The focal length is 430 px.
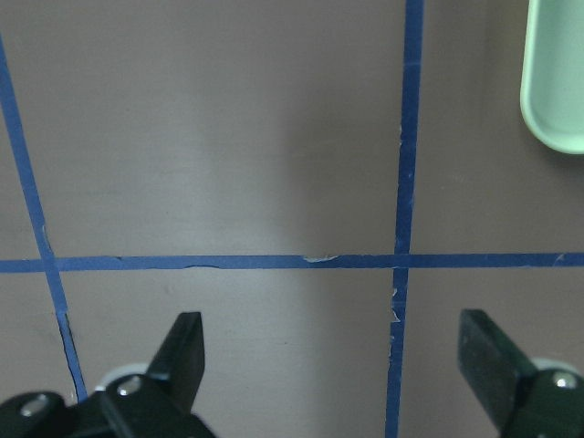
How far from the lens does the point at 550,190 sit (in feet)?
0.848

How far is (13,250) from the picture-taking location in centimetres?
29.1

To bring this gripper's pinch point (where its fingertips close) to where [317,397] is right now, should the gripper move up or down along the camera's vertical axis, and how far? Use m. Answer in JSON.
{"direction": "down", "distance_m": 0.095}

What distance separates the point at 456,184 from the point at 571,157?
6.7 cm

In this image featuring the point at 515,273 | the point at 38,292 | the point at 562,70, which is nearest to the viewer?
the point at 562,70

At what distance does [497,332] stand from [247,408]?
0.813 feet

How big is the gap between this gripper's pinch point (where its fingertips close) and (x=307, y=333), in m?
0.146

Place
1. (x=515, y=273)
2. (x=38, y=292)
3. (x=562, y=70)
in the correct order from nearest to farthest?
(x=562, y=70), (x=515, y=273), (x=38, y=292)

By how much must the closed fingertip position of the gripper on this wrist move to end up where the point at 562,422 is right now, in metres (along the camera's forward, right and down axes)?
(-0.078, 0.039, 0.001)

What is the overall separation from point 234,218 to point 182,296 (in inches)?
2.74

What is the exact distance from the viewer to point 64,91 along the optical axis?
0.255m

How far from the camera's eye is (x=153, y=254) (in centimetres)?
28.6

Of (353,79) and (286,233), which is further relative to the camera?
(286,233)

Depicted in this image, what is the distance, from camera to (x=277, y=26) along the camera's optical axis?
0.237m

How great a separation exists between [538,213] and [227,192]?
194 mm

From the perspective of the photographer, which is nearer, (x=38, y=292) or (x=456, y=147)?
(x=456, y=147)

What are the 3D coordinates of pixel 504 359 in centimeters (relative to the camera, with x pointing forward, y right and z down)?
(11.1, 5.4, 3.7)

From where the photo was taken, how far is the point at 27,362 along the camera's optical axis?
322mm

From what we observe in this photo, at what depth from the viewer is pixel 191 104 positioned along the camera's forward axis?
0.830ft

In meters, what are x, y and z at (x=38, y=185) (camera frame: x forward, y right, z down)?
(0.275, -0.168, -0.021)

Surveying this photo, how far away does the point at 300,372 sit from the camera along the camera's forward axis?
31.0cm

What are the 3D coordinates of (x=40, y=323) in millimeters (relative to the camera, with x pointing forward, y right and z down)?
(310, -188, 77)

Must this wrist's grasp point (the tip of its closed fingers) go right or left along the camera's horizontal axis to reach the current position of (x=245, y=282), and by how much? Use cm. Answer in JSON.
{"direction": "left", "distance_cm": 4.8}

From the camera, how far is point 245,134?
0.844 feet

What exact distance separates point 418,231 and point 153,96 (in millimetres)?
182

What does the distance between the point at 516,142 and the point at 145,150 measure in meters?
0.223

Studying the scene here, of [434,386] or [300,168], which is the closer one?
[300,168]
